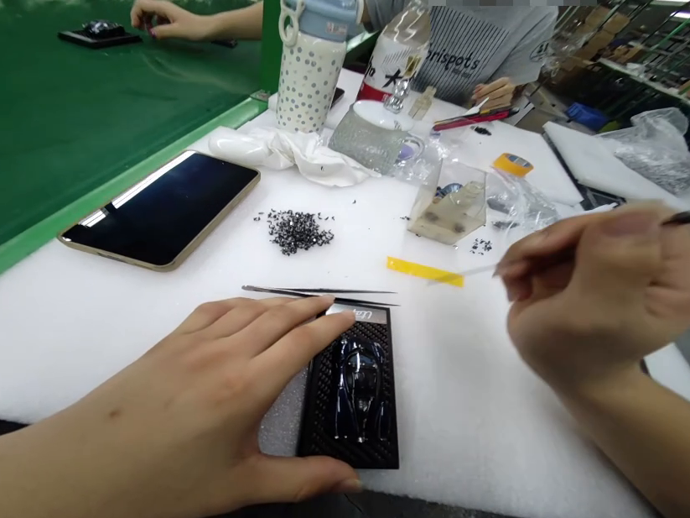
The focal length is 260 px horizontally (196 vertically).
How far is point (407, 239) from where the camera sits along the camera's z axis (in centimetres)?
28.8

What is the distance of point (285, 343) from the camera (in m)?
0.12

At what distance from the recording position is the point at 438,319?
221 millimetres

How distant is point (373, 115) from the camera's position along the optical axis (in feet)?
1.04

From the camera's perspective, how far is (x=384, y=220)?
295 mm

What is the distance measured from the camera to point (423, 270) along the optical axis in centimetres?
26.1

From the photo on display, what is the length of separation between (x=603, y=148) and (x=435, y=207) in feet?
2.77

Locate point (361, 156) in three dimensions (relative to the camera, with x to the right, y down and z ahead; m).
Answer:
(0.019, -0.172, 0.348)

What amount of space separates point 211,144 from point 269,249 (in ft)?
0.58

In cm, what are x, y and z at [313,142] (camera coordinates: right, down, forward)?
(-3.9, -18.5, 32.4)

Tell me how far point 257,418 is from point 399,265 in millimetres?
194

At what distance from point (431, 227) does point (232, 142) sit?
24.5cm

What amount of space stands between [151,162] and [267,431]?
0.33m

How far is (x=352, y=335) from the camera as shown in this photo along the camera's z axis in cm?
17.3

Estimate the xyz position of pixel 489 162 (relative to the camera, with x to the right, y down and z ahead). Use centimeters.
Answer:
(25.4, -22.5, 50.1)

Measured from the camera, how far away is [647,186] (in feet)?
2.30

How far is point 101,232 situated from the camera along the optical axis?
1019mm
